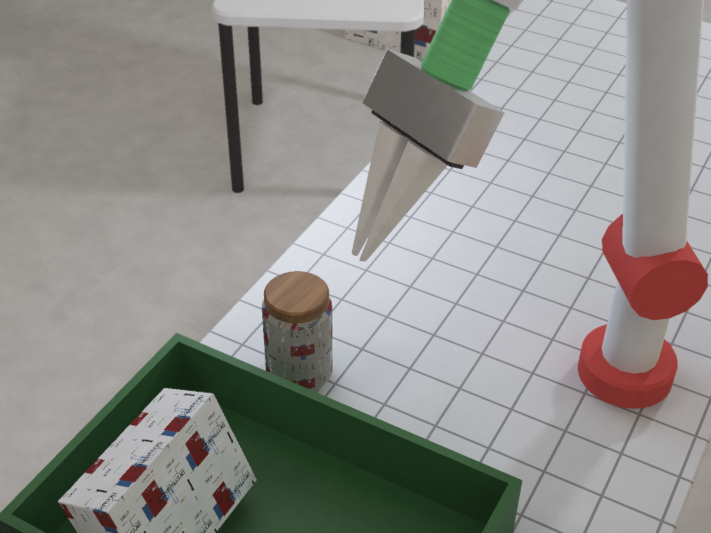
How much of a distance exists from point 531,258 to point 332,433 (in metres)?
0.392

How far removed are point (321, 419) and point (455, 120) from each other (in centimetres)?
32.9

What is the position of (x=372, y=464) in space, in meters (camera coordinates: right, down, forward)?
(0.017, 0.192, 1.022)

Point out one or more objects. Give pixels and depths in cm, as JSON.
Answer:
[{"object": "jar", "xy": [298, 329], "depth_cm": 104.5}]

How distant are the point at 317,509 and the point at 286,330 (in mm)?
177

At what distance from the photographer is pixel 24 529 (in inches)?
35.17

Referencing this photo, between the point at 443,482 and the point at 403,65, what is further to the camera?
the point at 443,482

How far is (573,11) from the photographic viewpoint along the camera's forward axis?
5.811ft

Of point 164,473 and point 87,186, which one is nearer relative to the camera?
point 164,473

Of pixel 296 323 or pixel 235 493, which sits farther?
pixel 296 323

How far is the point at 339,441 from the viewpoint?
40.42 inches

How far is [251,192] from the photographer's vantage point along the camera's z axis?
96.34 inches

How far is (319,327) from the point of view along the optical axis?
105.5 centimetres

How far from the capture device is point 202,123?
8.744 feet

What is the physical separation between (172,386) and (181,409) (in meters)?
0.151

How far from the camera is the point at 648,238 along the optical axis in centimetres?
97.5

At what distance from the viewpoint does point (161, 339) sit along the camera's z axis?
6.818 ft

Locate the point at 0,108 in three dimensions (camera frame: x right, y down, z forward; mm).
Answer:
(-914, -406, 2706)
